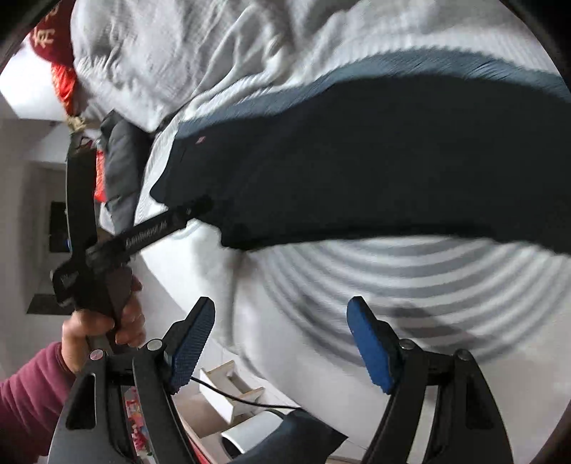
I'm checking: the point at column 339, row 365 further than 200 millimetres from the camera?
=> nope
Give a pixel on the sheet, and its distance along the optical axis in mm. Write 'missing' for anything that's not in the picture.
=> column 410, row 271, 129 millimetres
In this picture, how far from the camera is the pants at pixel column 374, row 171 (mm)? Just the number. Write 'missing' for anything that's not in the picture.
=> 151
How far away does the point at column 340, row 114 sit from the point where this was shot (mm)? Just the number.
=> 172
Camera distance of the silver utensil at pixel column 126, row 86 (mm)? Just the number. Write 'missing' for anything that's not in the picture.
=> missing
